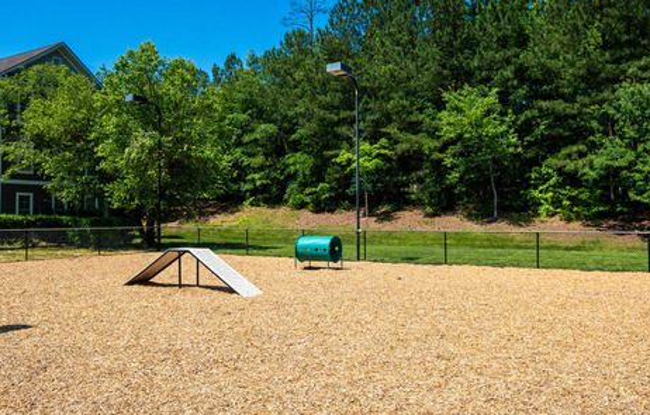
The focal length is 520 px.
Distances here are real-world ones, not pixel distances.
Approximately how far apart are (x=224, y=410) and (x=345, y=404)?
119cm

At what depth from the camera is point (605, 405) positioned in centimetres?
524

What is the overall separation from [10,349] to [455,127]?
32.3m

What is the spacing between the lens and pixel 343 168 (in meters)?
42.4

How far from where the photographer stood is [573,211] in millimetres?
33809

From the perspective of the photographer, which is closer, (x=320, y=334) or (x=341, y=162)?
(x=320, y=334)

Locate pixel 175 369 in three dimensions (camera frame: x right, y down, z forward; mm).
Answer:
(-1845, 1987, 6506)

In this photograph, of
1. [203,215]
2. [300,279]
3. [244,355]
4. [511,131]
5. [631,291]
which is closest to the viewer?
[244,355]

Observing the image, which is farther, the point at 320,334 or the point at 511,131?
the point at 511,131

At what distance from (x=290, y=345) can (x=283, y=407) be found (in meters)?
2.41

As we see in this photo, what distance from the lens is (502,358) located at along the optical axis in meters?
6.94

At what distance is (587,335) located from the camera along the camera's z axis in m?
8.17

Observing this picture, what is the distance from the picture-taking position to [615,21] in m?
32.2

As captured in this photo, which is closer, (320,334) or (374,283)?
(320,334)

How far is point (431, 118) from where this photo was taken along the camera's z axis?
39.0 m

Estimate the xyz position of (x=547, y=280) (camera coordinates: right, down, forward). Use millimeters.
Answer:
(6116, 1996, 14405)

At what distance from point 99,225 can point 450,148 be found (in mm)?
23124

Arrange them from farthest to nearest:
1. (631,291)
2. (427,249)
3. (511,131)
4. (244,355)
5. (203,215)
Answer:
1. (203,215)
2. (511,131)
3. (427,249)
4. (631,291)
5. (244,355)

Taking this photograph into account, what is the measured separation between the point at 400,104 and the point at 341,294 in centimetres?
2865

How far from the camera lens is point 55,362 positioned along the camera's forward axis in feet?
22.4

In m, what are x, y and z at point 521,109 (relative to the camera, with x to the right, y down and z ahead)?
(14.59, -7.34, 38.61)

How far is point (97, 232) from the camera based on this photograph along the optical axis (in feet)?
78.8

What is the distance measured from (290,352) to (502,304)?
5534mm
